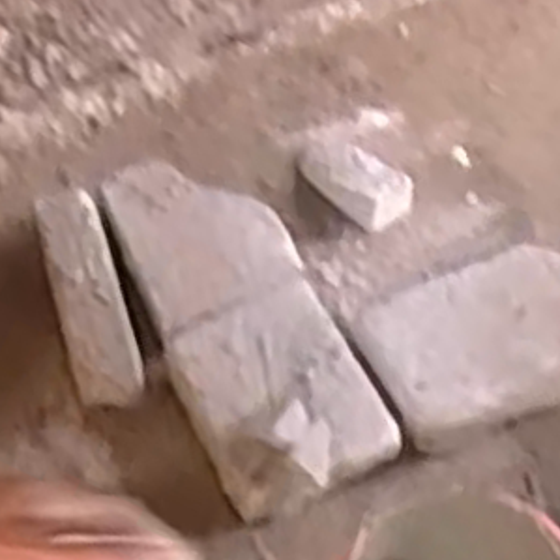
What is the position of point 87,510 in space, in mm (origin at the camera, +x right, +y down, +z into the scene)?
(-84, 100, 571)

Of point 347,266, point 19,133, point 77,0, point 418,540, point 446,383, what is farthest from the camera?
point 77,0

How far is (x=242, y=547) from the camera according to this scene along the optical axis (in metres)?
1.552

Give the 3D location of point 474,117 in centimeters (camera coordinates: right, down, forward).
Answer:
(30.6, -25.6, 203.6)

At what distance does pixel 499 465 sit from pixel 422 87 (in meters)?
0.686

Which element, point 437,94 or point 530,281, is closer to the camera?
point 530,281

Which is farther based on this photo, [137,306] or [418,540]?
[137,306]

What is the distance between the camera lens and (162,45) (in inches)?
88.95

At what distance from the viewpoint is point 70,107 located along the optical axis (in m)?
2.069

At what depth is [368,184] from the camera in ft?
6.117

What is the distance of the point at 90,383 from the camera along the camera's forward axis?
1653mm

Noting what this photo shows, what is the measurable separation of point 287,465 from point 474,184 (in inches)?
25.12

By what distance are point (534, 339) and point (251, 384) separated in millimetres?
365

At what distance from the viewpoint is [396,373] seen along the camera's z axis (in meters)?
1.603

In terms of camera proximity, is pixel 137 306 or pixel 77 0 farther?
pixel 77 0

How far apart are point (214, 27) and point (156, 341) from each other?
0.804 meters

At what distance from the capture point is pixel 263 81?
210.4cm

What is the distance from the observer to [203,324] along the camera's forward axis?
1733mm

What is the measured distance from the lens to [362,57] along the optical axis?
2095mm

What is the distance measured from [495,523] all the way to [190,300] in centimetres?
58.0

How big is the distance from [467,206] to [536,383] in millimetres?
363

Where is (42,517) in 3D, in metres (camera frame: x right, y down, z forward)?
(-0.100, 0.100, 0.553)

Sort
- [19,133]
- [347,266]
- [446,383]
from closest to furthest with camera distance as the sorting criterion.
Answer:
1. [446,383]
2. [347,266]
3. [19,133]
